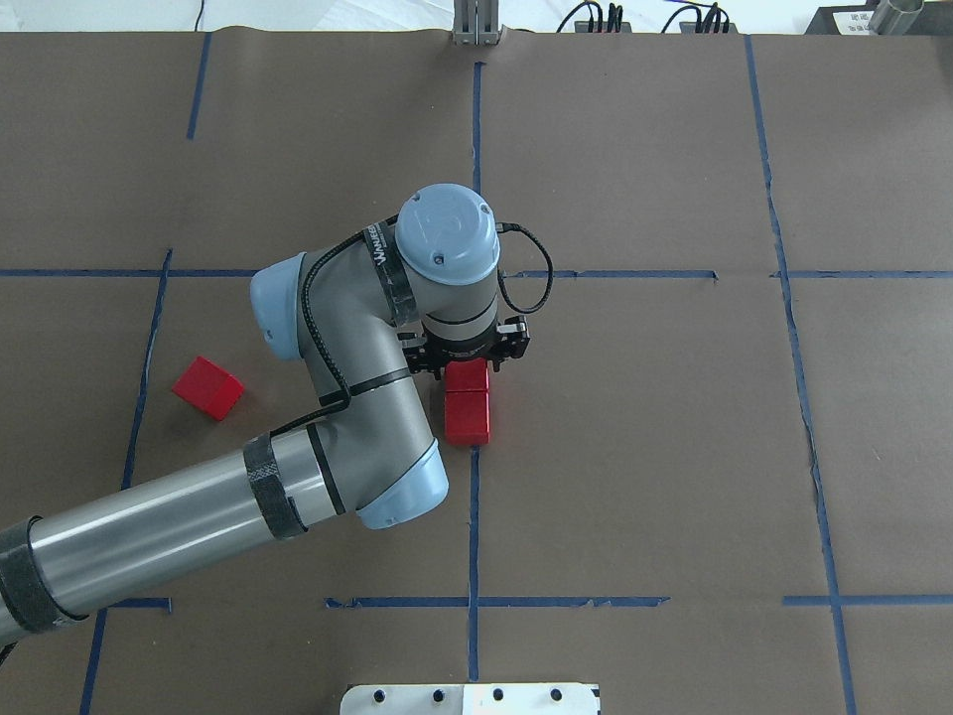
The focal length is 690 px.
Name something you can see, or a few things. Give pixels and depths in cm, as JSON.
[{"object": "aluminium frame post", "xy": [474, 22], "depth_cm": 99.2}, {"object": "brown paper mat", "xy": [816, 406], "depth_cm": 83.5}]
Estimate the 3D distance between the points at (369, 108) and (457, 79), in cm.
13.4
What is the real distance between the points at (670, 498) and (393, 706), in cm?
37.3
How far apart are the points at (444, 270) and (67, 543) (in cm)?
32.0
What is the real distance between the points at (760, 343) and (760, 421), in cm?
10.2
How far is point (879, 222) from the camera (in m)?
0.931
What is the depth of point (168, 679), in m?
0.726
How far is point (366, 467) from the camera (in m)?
0.518
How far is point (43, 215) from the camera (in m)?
0.927
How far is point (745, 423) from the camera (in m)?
0.829
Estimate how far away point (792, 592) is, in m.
0.761
